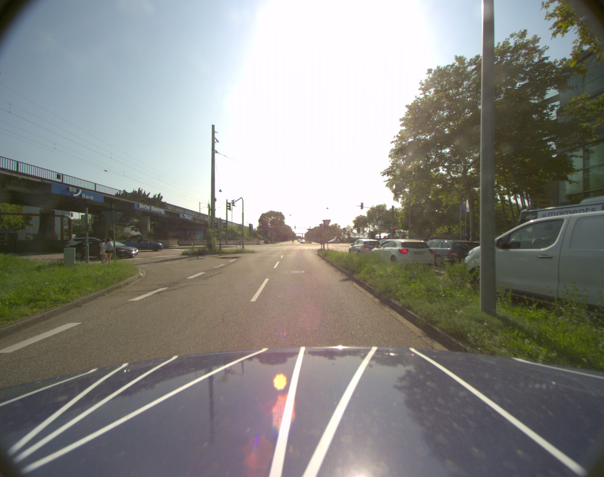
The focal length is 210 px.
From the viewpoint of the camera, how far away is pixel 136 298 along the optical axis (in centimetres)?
634

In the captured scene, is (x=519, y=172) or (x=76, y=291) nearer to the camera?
(x=76, y=291)

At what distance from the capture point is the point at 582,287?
3.33 metres

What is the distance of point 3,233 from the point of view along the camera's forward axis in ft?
186

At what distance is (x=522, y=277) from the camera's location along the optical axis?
13.8ft

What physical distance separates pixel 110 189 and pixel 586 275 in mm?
34906

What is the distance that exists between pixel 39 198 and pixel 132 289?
1022 inches

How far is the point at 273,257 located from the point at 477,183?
56.9 ft

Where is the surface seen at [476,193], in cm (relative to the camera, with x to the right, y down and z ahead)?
(1687, -460, 2065)

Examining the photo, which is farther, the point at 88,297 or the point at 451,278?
the point at 88,297

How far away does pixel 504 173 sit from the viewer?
55.3 feet

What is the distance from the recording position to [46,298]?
5208 millimetres

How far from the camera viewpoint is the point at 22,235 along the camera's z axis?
185 feet

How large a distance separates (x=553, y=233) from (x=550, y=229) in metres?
0.08

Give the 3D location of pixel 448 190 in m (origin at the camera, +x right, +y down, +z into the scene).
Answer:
(13.68, -4.77, 20.02)

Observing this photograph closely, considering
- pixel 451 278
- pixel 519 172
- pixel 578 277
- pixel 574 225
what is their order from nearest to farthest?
pixel 578 277, pixel 574 225, pixel 451 278, pixel 519 172

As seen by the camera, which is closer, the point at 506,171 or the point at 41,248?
the point at 506,171

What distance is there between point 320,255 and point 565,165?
16.0m

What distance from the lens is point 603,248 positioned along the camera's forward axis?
3.18m

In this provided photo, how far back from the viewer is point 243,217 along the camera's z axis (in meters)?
23.6

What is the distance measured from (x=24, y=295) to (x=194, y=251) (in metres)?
15.9

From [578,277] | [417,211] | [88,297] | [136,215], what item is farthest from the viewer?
[417,211]

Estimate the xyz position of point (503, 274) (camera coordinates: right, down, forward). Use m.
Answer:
(4.36, 0.72, 4.61)
